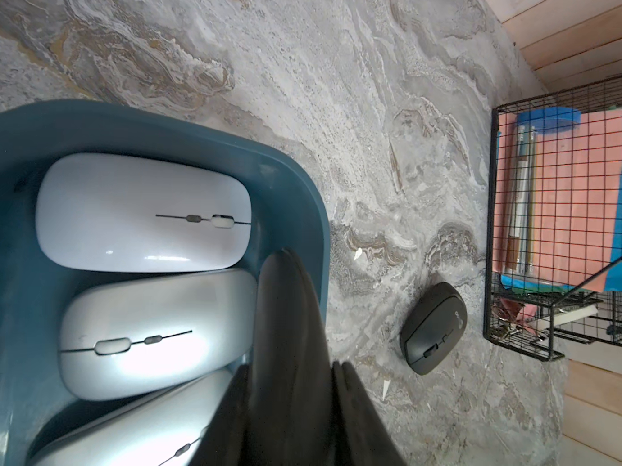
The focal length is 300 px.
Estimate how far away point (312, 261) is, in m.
0.179
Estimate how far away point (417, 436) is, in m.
0.323
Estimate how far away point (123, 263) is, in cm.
15.6
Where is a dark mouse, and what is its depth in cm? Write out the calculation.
Position in the image: (434, 324)
Edges: (407, 361), (459, 294)
Apparent size = √((459 - 407)² + (361 - 294)²) = 85 px
True size ≈ 8.6 cm
Depth = focal length · true size / apparent size = 300 · 8.6 / 85 = 30.4 cm
